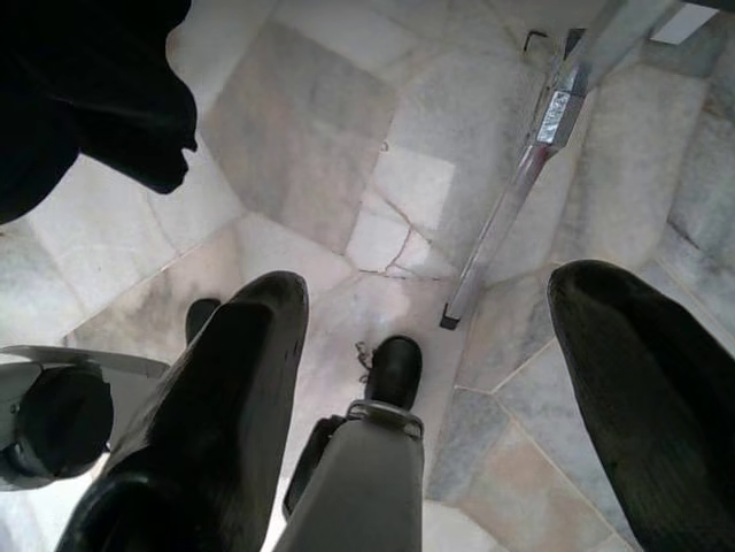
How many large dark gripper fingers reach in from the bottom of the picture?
There are two large dark gripper fingers.

From the camera, how far is the point at column 551, row 510? Measure in cm. Number only.
64.3

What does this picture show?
It shows a view down past dark gripper fingers to a stone-patterned floor, with a metal leg on one side and a black shape on the other.

Tell me the distance between the camera and the marble floor at column 322, row 151. Measure in cm. Number only.
67.4

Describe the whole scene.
The camera looks down at a floor of irregular stone pieces in white, grey and brownish tones. Two dark gripper fingers reach in from the bottom, with grey bars and black parts around them. A shiny metal leg stands at the upper right, and a dark shape fills the upper left corner.

